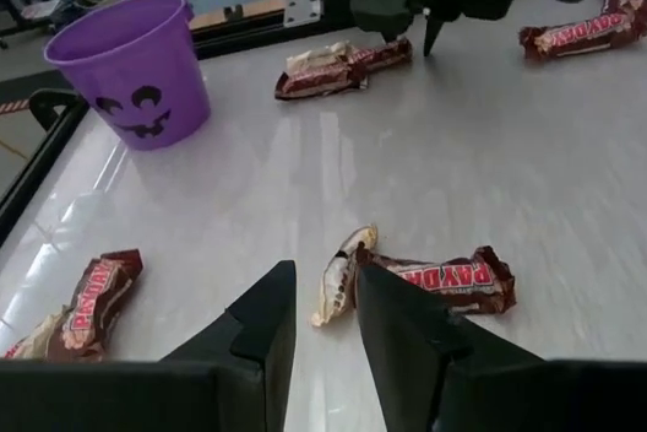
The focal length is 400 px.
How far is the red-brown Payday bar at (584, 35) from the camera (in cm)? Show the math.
Physical span ≈ 2.8 cm
Edges: (582, 21), (587, 51)
Apparent span = sqrt((587 - 582)^2 + (51 - 21)^2) = 30 px
Distance = focal length * physical span / apparent span = 400 * 2.8 / 30 = 37.3 cm
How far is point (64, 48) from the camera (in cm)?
41.0
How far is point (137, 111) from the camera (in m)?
0.39
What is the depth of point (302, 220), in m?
0.32
